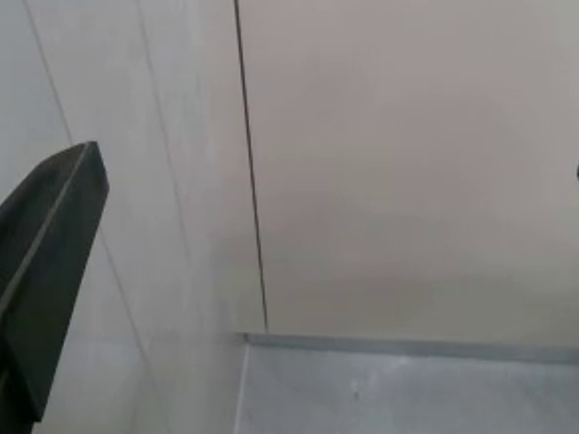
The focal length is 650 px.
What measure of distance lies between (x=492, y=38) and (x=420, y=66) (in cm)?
5.0

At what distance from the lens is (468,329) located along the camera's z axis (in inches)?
26.91

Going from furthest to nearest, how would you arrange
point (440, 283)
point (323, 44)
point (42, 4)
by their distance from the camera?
point (440, 283) > point (323, 44) > point (42, 4)

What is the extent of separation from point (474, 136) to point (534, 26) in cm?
9.8

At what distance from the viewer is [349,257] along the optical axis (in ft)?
1.976

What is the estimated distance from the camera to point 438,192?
0.532 meters

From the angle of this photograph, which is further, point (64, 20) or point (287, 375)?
point (287, 375)

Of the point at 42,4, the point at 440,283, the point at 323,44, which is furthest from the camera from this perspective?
the point at 440,283

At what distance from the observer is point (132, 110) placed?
1.060 ft

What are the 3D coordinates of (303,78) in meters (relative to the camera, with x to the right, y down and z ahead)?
(0.010, -0.097, 0.450)

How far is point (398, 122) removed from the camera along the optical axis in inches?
18.84

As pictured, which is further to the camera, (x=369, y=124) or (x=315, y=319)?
(x=315, y=319)

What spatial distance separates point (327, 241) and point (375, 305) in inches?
4.38

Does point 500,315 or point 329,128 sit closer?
point 329,128

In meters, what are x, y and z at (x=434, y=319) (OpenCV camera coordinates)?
(0.150, 0.105, 0.673)

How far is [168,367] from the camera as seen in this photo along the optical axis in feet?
1.441

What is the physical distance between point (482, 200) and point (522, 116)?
9.1cm

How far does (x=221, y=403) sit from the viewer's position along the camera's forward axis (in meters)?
0.646

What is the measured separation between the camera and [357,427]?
744 mm

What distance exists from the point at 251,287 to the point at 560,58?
0.350 metres

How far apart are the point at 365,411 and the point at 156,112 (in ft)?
1.667

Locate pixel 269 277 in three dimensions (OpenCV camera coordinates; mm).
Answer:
(-19, 57, 628)

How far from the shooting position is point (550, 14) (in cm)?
40.7
